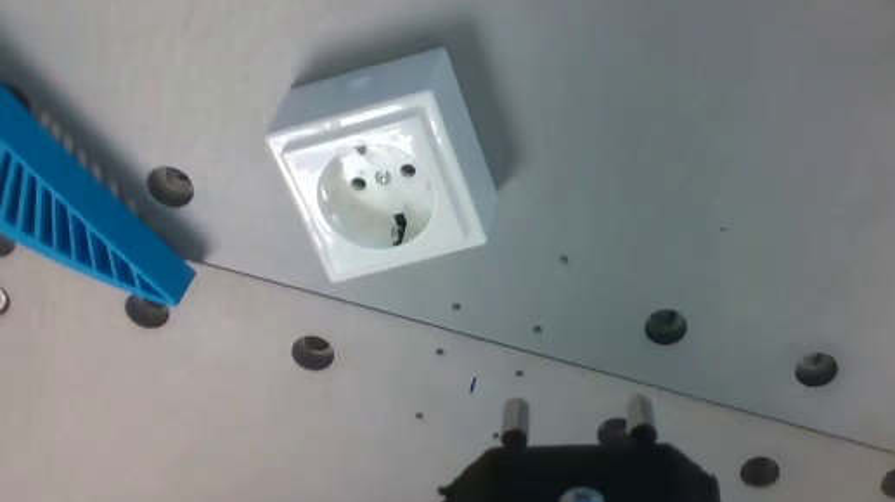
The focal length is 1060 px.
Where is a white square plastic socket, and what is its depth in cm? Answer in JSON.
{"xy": [374, 146], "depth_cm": 36.5}
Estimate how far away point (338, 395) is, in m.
0.47
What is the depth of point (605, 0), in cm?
38.2
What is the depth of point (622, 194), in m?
0.42
